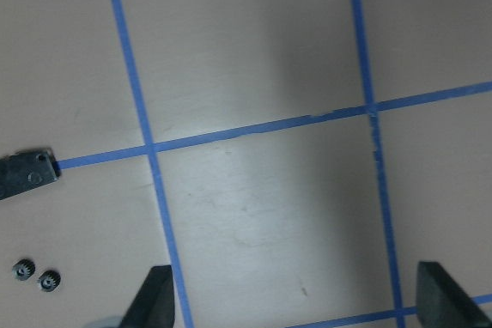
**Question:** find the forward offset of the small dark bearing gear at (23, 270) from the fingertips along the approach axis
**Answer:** Approx. 27.1 cm.

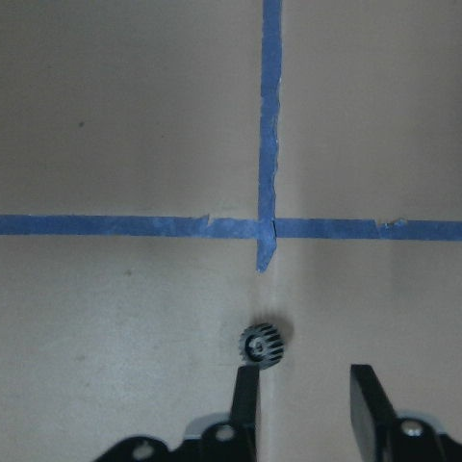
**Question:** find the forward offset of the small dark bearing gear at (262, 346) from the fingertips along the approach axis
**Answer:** Approx. 6.9 cm.

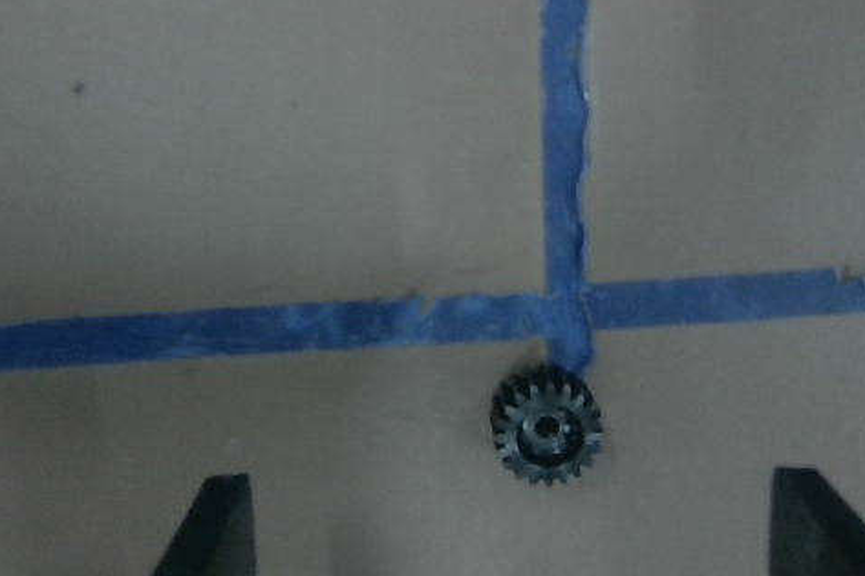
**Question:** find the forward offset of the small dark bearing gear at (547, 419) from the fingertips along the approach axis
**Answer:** Approx. 1.1 cm.

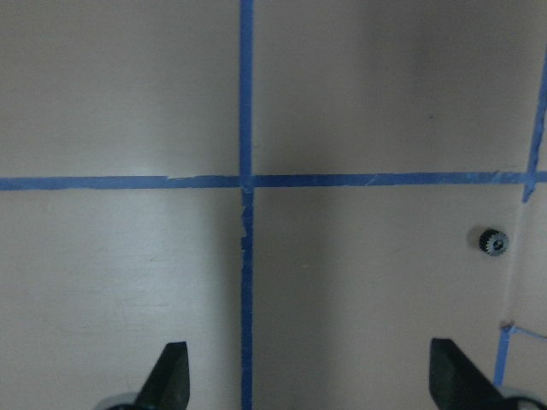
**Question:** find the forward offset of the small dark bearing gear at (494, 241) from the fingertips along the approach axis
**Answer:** Approx. 18.8 cm.

